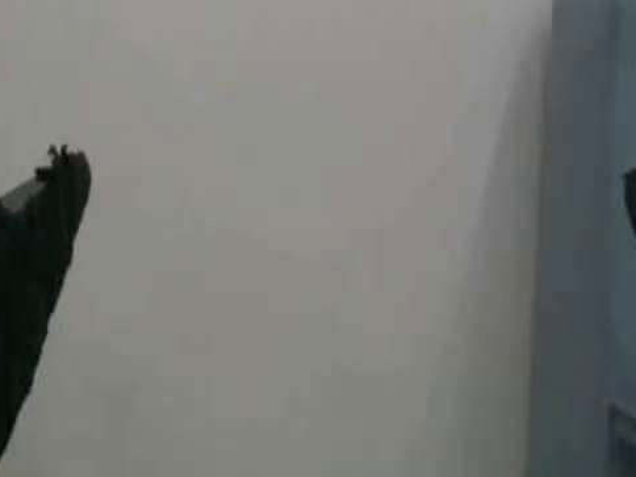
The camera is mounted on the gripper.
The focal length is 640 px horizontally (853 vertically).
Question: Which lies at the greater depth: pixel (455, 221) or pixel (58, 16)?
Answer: Pixel (455, 221) is further.

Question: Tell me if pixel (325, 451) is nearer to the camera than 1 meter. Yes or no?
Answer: Yes.

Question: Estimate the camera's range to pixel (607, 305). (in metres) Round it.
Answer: Looks like 0.64 meters.

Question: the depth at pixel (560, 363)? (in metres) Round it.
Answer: Roughly 0.74 meters.

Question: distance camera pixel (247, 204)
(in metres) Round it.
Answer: Roughly 0.75 meters.

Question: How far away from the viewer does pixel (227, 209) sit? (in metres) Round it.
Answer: That's 0.75 meters.

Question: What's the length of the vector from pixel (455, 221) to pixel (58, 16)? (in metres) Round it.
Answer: approx 0.50 meters

